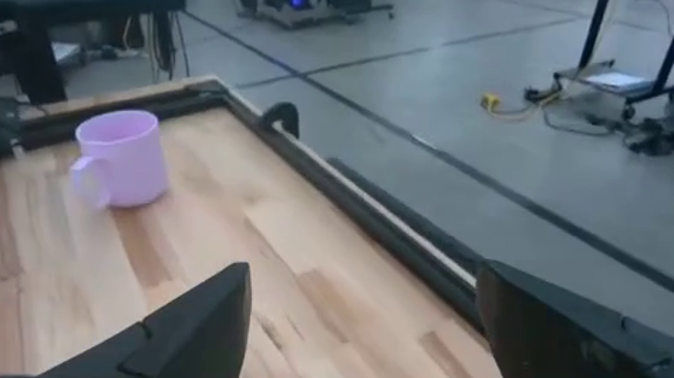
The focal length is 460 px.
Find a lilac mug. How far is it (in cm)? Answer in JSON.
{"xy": [117, 172], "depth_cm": 49.7}
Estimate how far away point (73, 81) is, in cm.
322.0
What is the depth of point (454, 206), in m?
2.035
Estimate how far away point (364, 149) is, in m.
2.478
